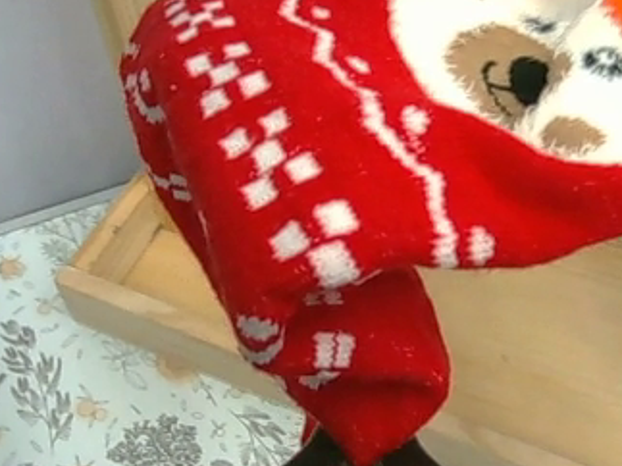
Q1. Relative to the surface at (405,307), how far back does the surface at (443,309) sit? I need it in cm.
A1. 44.2 cm

Q2. Is the surface at (285,156) more in the foreground than the surface at (505,274)? Answer yes or no.
A2. yes

Q3. I'd like the distance from the camera to the surface at (418,143). I need it in cm.
A3. 9.0 cm

Q4. What's the depth to the surface at (465,143)? I need it in cm.
A4. 9.1 cm

